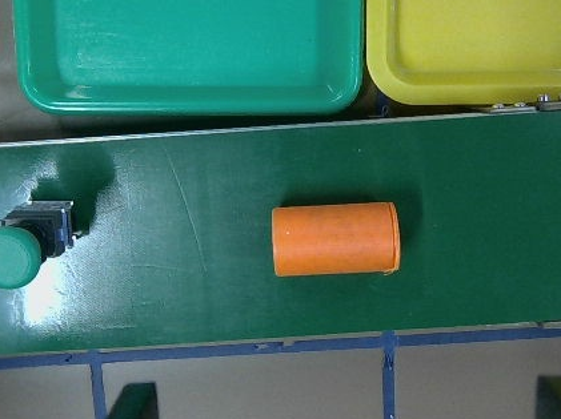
To fit around the orange cylinder near (345, 237), the fingers should spread 4 centimeters.
Measured along its longest side, the orange cylinder near (345, 237) is about 8 centimeters.
The camera is separated from the green button by 37 centimeters.
